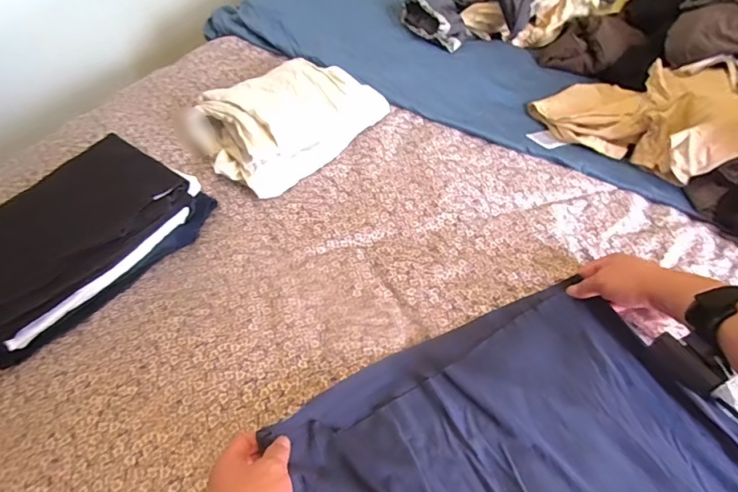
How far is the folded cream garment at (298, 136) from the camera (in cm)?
74.0
